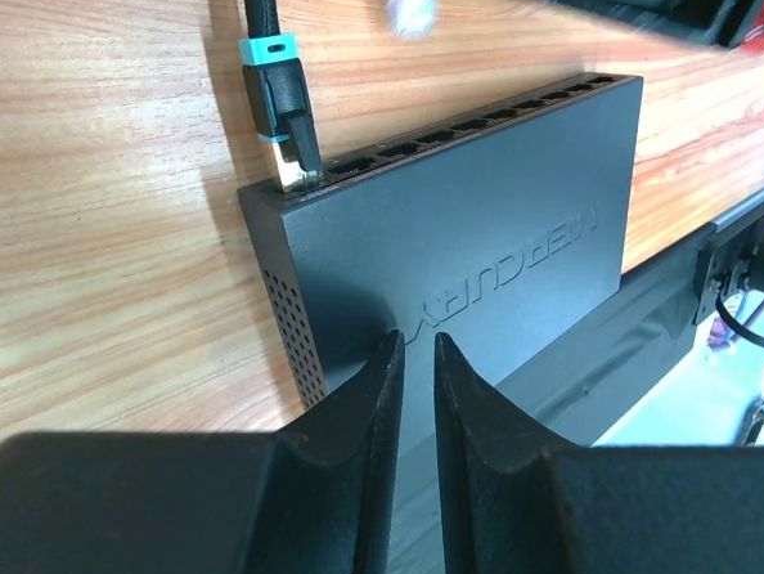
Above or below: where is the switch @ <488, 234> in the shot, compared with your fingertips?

In the shot, the switch @ <488, 234> is above the fingertips.

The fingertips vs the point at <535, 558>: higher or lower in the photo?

In the photo, the fingertips appear higher than the point at <535, 558>.

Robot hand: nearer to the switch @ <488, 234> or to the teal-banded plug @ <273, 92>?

The switch — that one's closer.

